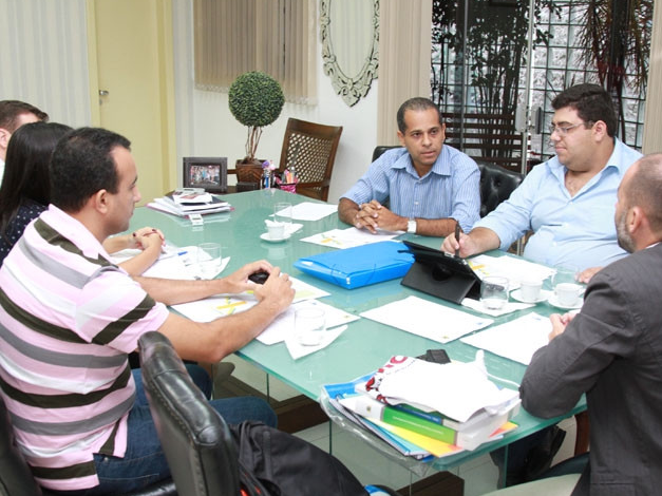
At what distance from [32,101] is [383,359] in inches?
214

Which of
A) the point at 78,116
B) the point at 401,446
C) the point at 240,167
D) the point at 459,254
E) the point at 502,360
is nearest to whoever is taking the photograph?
the point at 401,446

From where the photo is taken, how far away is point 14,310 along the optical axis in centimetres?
157

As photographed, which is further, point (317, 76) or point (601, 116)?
point (317, 76)

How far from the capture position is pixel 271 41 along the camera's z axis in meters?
5.60

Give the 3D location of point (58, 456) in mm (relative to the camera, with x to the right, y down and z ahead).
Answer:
(-600, 460, 1593)

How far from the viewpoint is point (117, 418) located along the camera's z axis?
1694mm

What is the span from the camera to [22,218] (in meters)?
2.15

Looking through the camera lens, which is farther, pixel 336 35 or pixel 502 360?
pixel 336 35

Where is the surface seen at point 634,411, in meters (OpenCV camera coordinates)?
(0.59, 0.32, 1.37)

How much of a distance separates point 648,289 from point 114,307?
42.6 inches

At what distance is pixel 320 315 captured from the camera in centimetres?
179

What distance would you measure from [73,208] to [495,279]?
114 cm

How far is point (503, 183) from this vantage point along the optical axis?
3.20 meters

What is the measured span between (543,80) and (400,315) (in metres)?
2.82

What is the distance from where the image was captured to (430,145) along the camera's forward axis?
3.14m

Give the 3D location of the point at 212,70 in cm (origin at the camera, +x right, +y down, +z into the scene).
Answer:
(-106, -160, 648)

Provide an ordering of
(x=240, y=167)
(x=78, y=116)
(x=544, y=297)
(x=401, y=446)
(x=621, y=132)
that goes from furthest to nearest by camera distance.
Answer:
1. (x=78, y=116)
2. (x=240, y=167)
3. (x=621, y=132)
4. (x=544, y=297)
5. (x=401, y=446)

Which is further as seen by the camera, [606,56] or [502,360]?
[606,56]

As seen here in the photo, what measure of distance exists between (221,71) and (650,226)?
5347 mm

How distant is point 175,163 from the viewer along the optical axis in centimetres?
706

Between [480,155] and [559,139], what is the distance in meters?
1.97

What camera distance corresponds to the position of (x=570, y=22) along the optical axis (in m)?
4.10
